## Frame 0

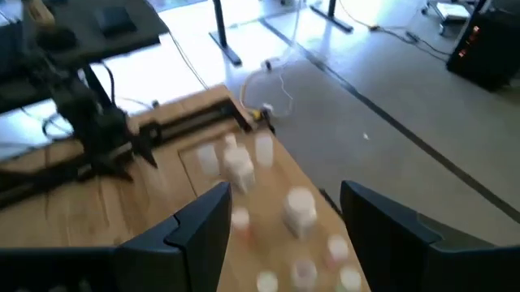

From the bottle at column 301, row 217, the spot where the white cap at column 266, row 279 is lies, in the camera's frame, 5.0 cm left, 6.7 cm down and 4.2 cm back.
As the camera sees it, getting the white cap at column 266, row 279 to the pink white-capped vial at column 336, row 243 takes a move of 9.7 cm right, 3.5 cm up and 2.8 cm forward.
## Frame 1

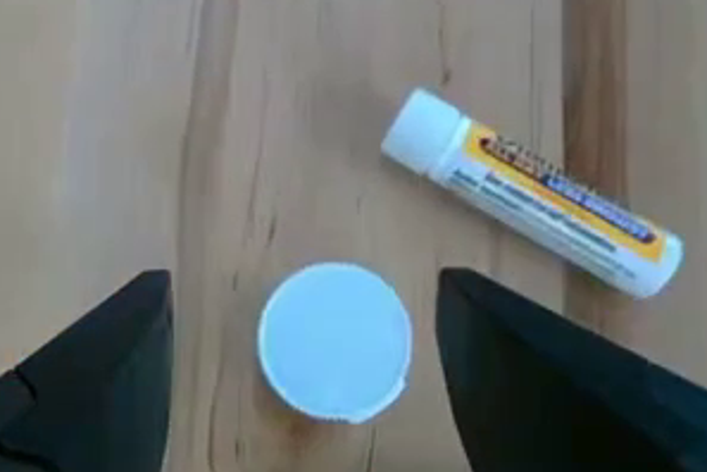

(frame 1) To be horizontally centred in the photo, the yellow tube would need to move left.
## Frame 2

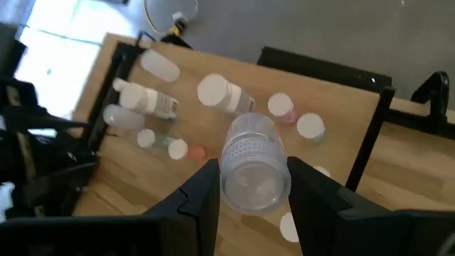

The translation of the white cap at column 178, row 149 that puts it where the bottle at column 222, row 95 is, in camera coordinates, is 5.9 cm right, 6.5 cm up and 3.8 cm back.
